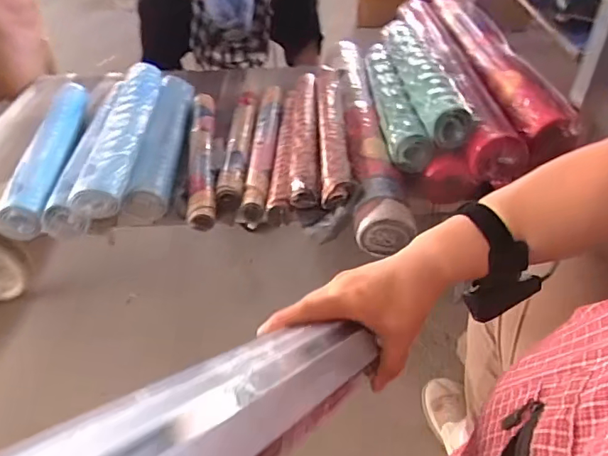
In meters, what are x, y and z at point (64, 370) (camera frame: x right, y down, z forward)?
(-0.558, 0.332, 1.185)

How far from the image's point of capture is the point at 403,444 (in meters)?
0.928

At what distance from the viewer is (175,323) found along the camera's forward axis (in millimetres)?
1221

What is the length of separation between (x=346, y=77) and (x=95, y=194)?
0.641 m

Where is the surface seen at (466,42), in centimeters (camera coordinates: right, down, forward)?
(35.9, -40.9, 112.3)

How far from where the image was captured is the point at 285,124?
1.121 meters

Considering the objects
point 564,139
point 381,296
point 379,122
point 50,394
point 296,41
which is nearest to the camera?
point 381,296

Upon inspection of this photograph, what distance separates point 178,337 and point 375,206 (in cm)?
63.3

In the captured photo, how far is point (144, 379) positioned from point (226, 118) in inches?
26.64

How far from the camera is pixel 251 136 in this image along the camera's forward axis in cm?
112.7

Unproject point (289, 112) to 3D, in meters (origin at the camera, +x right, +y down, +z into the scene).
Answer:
(-0.033, -0.261, 1.150)

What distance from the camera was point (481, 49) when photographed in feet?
3.501

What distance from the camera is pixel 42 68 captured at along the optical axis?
69.19 inches

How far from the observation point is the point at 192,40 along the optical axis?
167.9 centimetres

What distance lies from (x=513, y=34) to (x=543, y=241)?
1.969m

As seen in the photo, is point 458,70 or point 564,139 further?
point 458,70

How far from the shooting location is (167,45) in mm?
1772

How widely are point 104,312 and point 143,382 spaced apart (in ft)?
0.629

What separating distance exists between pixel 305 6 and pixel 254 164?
77.1 cm

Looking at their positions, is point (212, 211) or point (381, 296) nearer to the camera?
point (381, 296)

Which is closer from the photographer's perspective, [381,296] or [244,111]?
[381,296]

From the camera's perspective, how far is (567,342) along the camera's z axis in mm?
326

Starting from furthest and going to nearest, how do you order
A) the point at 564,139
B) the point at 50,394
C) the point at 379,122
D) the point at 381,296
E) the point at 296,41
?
the point at 296,41 → the point at 50,394 → the point at 379,122 → the point at 564,139 → the point at 381,296
